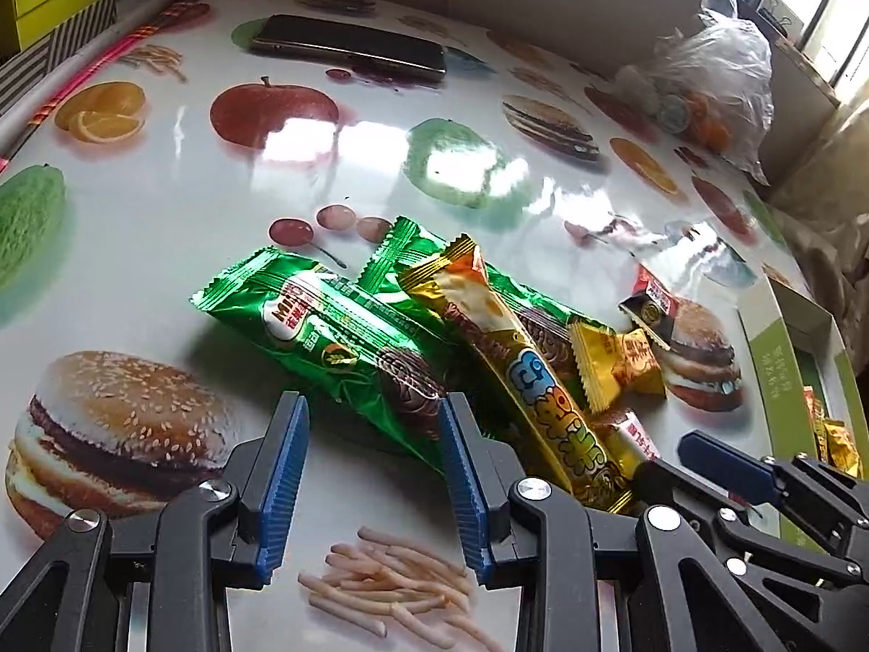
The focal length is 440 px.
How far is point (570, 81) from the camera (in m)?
0.424
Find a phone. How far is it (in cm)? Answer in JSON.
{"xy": [397, 54], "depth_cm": 33.4}
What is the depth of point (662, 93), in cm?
41.3
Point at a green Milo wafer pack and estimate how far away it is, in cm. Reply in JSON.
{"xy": [381, 364], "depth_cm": 15.5}
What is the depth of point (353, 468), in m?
0.152
